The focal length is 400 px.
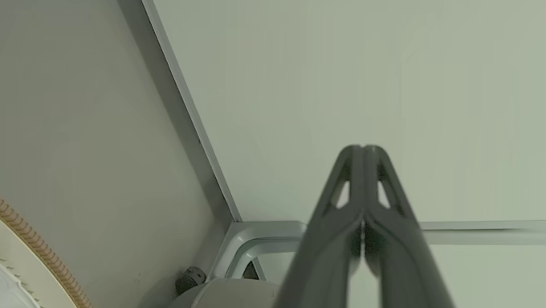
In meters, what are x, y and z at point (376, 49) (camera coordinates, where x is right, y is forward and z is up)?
(0.171, 0.625, 0.173)

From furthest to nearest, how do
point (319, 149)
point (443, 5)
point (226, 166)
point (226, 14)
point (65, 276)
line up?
point (226, 166), point (319, 149), point (226, 14), point (443, 5), point (65, 276)

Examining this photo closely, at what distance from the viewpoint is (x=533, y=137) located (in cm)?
64.1

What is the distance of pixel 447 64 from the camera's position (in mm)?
605

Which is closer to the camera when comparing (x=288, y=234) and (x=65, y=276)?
(x=65, y=276)

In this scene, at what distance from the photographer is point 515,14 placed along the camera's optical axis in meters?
0.523

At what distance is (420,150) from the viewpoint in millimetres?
728

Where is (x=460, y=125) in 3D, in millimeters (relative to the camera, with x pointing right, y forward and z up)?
(341, 669, 51)

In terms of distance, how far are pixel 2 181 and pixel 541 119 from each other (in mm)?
806

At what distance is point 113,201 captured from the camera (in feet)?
2.345

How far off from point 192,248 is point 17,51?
52.9 centimetres

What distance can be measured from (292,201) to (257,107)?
0.253 meters

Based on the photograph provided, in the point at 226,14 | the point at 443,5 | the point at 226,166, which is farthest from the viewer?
the point at 226,166

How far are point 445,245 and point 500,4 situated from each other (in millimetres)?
566

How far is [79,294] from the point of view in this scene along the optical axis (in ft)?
1.484

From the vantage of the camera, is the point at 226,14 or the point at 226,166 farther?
the point at 226,166

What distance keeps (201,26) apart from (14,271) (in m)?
0.433

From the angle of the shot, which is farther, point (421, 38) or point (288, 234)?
point (288, 234)

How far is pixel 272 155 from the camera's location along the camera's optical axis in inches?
32.65

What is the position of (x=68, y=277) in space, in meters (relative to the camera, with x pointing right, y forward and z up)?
(-0.202, 0.440, -0.123)

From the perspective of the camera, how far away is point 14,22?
55.5 cm

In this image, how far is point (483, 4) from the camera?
528 mm

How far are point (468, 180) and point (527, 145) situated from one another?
0.135 m
